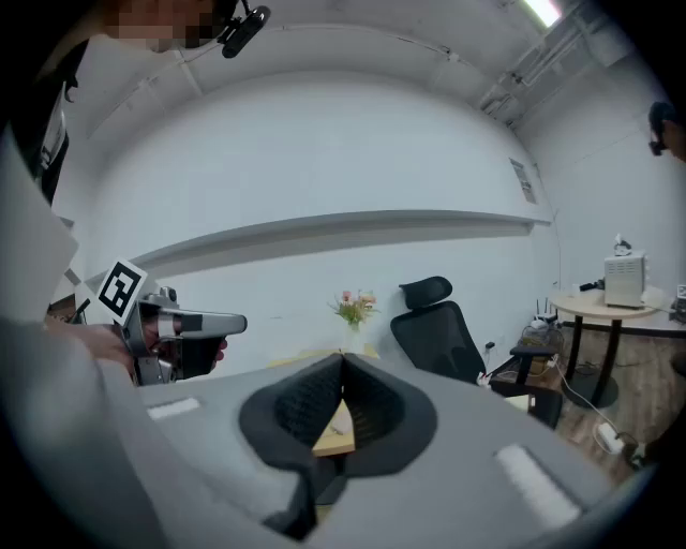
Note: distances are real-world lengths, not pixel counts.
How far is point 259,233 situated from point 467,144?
6.252 ft

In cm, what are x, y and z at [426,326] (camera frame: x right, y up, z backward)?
(47.8, -30.7, -85.2)

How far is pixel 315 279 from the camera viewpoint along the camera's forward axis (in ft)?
3.073

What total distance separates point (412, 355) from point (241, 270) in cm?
106.6

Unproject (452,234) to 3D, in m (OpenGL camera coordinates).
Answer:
(0.844, 0.303, -1.092)

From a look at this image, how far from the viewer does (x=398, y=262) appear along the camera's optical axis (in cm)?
101.2

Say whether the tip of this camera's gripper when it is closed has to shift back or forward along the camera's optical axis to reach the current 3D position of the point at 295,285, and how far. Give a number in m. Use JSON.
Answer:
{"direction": "forward", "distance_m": 0.812}

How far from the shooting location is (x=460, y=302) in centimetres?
106.6

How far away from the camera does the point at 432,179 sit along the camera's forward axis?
914 millimetres

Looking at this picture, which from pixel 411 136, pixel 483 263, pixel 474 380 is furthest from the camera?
pixel 483 263

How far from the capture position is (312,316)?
921 millimetres

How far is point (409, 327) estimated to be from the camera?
83.8 centimetres

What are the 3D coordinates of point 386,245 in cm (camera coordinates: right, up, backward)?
(27.5, 18.3, -100.8)

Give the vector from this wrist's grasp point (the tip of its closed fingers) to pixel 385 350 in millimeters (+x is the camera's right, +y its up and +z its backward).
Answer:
(276, -440, -859)

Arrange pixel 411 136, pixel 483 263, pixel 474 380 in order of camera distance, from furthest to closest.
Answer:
pixel 483 263, pixel 411 136, pixel 474 380

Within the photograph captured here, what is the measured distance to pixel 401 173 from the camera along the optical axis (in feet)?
2.896

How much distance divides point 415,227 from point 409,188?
27.9cm

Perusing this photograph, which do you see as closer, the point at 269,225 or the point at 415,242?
the point at 269,225

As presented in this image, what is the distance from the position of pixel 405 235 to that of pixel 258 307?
40.79 inches

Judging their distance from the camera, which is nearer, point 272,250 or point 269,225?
point 269,225

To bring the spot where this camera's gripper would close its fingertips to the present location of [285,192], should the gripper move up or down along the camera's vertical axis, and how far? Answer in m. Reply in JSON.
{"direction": "up", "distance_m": 0.483}

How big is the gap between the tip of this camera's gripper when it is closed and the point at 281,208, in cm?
82.9

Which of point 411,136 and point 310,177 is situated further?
point 411,136

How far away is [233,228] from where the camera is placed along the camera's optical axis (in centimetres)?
73.6

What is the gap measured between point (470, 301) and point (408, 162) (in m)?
1.129

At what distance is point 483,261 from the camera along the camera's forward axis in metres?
1.126

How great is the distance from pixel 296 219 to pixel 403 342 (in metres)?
0.849
